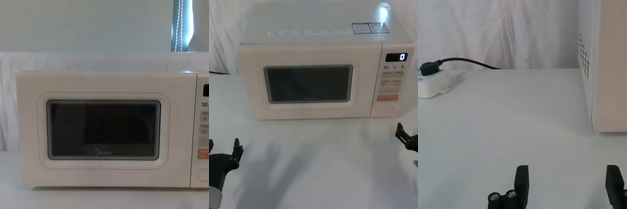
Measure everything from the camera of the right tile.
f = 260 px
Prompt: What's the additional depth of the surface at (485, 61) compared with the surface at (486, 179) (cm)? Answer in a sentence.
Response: The difference in camera distance, the surface at (485, 61) minus the surface at (486, 179), is 37.1 cm.

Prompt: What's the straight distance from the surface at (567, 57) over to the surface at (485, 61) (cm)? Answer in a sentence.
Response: The real-world distance between the surface at (567, 57) and the surface at (485, 61) is approximately 21.1 cm.

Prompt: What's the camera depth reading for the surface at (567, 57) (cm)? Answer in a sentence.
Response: From the lens, the surface at (567, 57) is about 63.0 cm away.

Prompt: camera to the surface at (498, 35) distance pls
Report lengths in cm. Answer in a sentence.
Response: The surface at (498, 35) sits 62.7 cm from the camera.

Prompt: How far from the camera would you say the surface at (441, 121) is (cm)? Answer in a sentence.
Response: By my estimate, the surface at (441, 121) is 41.7 cm from the camera.

